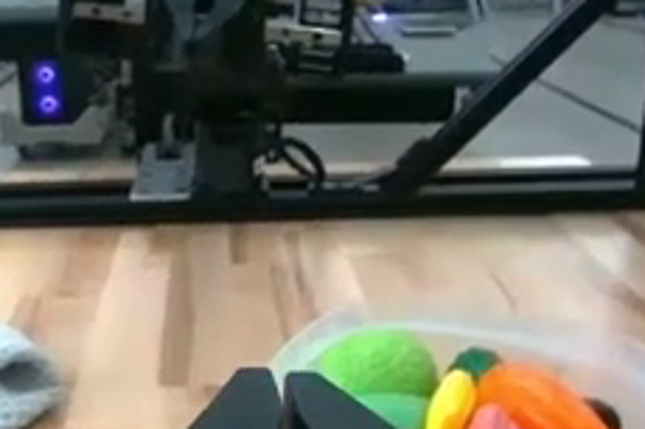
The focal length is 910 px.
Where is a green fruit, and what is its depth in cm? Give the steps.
Position in the image: (377, 363)
Endpoints: (321, 359), (433, 364)
Span in pixels = √((433 − 321)² + (364 − 359)²) = 112 px
Real span ≈ 5.2 cm
Depth = focal length × real span / span in pixels = 910 × 5.2 / 112 = 42.2 cm
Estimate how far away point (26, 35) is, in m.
0.990
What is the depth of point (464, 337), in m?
0.450
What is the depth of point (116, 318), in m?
0.578
